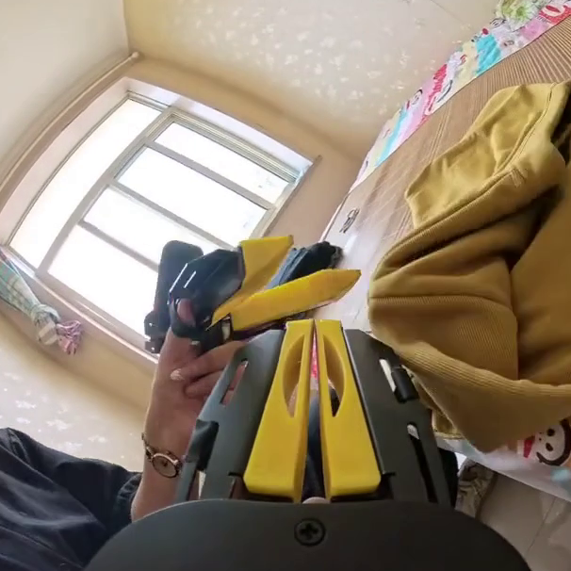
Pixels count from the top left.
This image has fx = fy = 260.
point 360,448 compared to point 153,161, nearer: point 360,448
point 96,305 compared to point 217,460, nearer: point 217,460
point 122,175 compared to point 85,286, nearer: point 85,286
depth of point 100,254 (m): 1.74
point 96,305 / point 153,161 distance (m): 1.26
